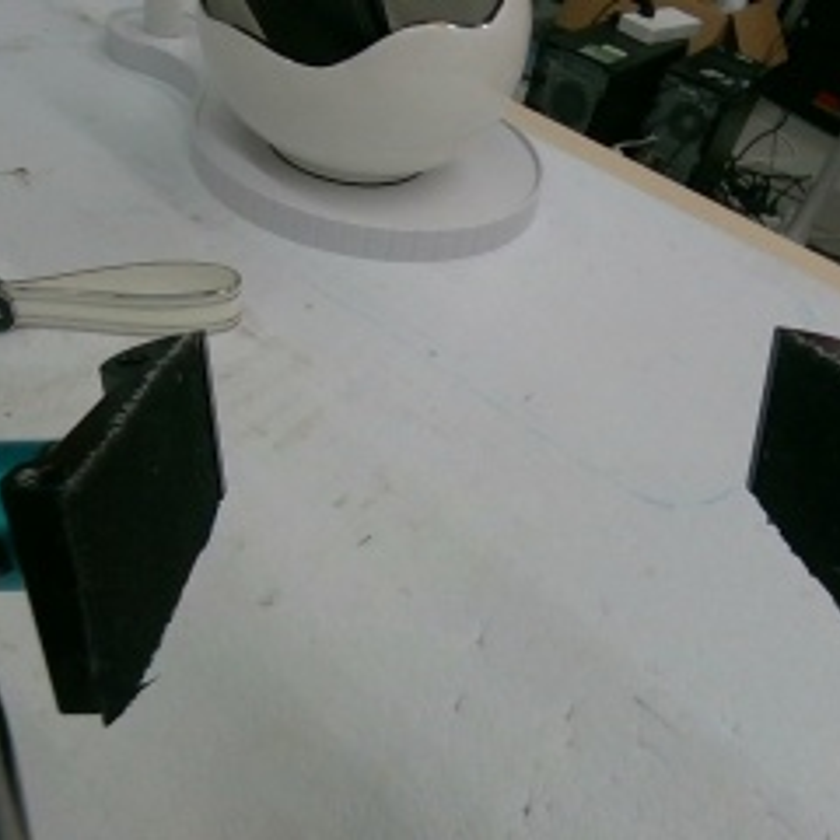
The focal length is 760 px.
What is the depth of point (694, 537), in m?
0.23
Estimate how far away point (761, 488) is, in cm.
12.0
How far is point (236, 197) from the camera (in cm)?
31.3
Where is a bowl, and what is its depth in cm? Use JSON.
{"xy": [362, 82], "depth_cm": 26.6}
